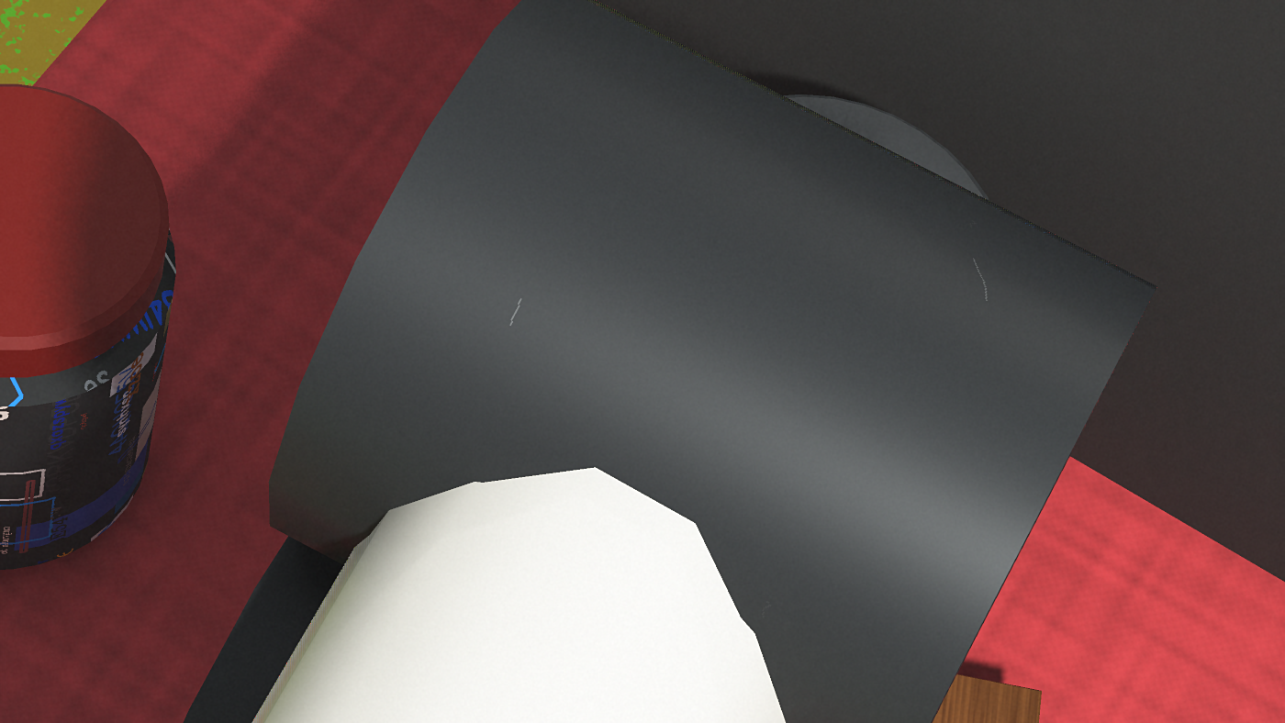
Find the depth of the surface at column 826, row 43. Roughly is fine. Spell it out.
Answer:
Ninety-six centimetres.
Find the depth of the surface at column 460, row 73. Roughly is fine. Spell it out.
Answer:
One hundred six centimetres.
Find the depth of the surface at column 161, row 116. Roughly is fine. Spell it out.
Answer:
One hundred three centimetres.
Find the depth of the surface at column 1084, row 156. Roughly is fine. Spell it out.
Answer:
Ninety-four centimetres.
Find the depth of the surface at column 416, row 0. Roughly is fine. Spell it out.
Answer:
One hundred six centimetres.
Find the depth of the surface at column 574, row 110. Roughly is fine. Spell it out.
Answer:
Sixty-five centimetres.
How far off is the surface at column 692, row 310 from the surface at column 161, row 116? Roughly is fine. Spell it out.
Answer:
Forty-two centimetres.
